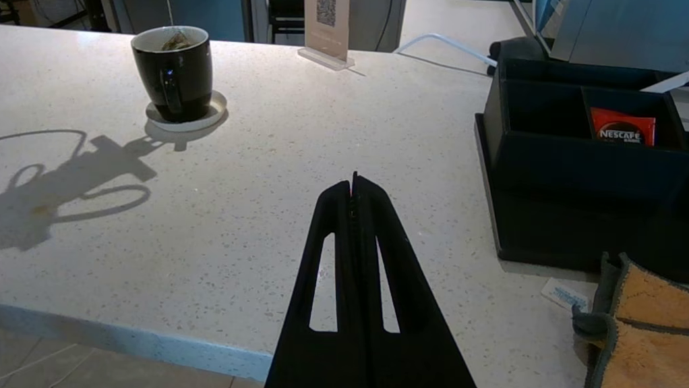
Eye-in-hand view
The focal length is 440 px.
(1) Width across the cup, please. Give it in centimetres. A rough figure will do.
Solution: 8
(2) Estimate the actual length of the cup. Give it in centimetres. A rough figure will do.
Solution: 12
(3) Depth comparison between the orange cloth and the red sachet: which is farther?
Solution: red sachet
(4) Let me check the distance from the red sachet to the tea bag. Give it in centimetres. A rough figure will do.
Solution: 51
